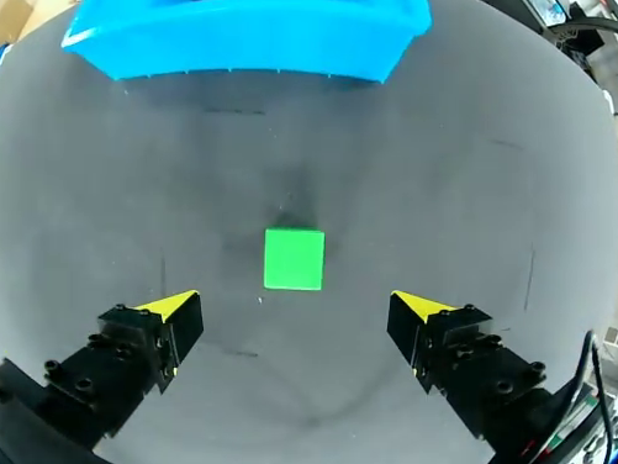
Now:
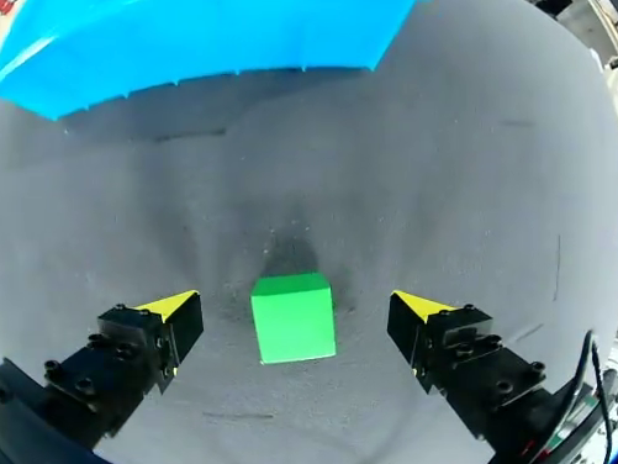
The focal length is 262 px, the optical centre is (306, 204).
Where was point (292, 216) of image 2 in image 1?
[305, 185]
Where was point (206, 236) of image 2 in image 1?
[235, 190]
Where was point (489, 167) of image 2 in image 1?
[473, 174]
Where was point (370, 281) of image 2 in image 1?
[358, 247]
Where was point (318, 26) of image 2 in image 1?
[344, 45]
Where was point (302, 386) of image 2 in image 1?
[289, 331]
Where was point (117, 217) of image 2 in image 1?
[163, 167]
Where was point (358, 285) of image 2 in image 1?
[347, 248]
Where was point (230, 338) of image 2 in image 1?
[237, 276]
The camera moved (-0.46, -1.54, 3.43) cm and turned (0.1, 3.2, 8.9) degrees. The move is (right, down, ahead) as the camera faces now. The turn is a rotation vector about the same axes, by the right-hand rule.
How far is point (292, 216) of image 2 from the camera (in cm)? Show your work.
Same point in image 1: (305, 185)
Lens distortion: small
Without the rotation = (305, 185) rotated by (-0.1, -3.2, -8.9) degrees = (288, 187)
Parallax in y = 187 − 216 = -29 px
Pixels from centre = 187 − 204 = -17 px
Depth = (focal length × move down − pixels from centre × move ahead) / parallax = (262 × (-1.54) − (-17) × 3.43) / (-29) = (-403.48 − (-58.31)) / (-29) = -345.17 / (-29) = 11.9 cm
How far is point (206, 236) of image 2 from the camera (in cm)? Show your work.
Same point in image 1: (235, 190)
Lens distortion: small
Without the rotation = (235, 190) rotated by (-0.1, -3.2, -8.9) degrees = (218, 203)
Parallax in y = 203 − 236 = -33 px
Pixels from centre = 203 − 204 = -1 px
Depth = (focal length × move down − pixels from centre × move ahead) / parallax = (262 × (-1.54) − (-1) × 3.43) / (-33) = (-403.48 − (-3.43)) / (-33) = -400.05 / (-33) = 12.1 cm
